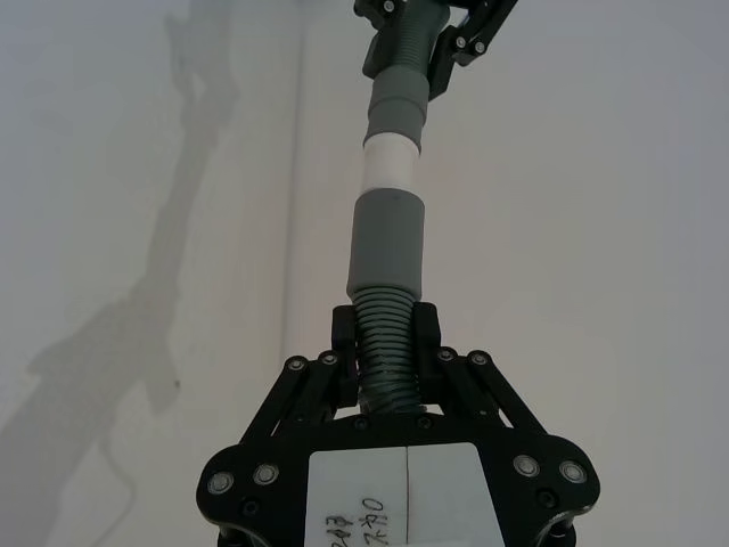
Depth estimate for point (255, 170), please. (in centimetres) 36.6
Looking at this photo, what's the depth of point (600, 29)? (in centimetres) 50.5
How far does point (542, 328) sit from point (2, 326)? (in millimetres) 399
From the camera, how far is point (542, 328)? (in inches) 16.7
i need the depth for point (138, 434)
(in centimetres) 24.0
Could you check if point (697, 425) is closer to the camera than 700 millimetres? yes
